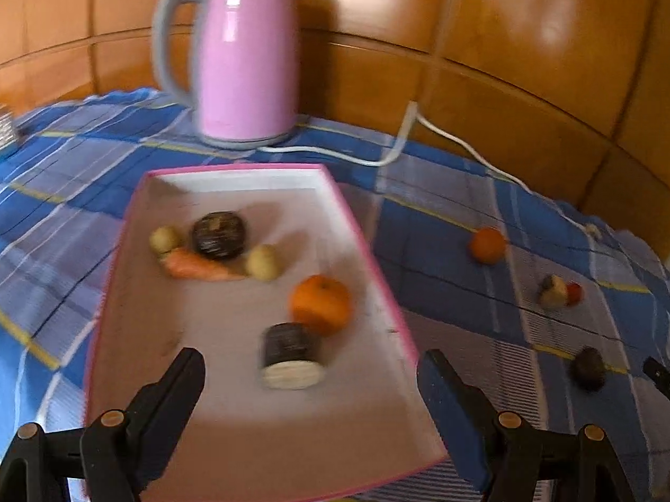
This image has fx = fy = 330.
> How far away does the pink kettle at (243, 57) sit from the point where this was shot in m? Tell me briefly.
The camera is 0.323 m from the pink kettle at (243, 57).
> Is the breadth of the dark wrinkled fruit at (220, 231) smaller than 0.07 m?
yep
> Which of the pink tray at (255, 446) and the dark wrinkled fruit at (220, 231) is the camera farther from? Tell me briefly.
The dark wrinkled fruit lies farther out.
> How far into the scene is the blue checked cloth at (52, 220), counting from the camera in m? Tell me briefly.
I'd estimate 0.270 m.
